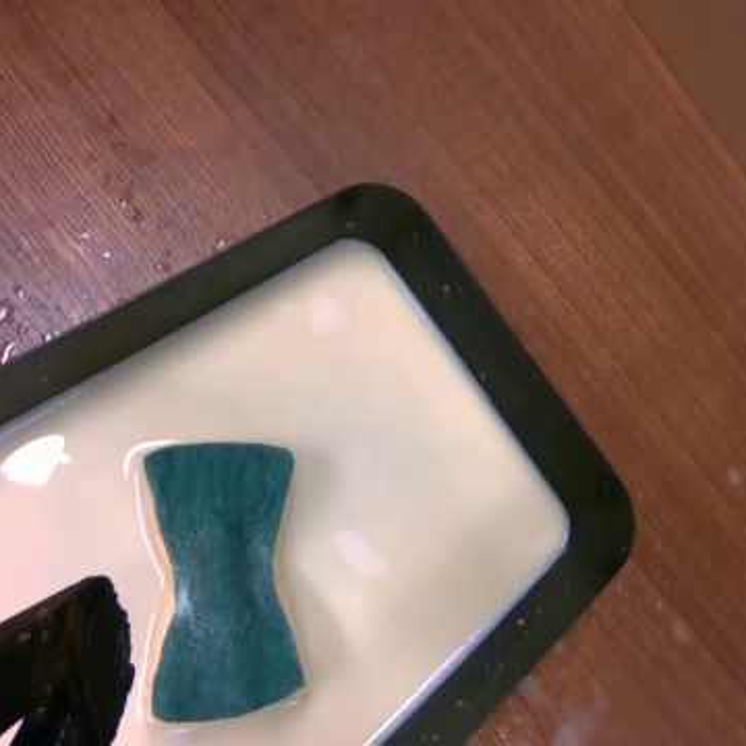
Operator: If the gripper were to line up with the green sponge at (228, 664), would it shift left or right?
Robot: Left!
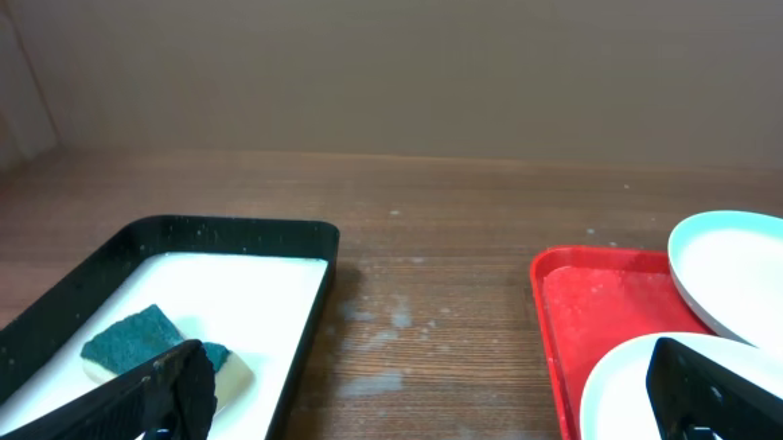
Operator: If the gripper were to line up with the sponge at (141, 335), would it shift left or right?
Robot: Left!
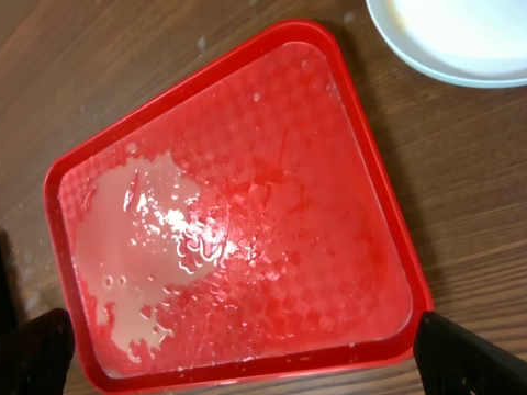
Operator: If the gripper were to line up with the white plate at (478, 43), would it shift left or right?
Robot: Right!
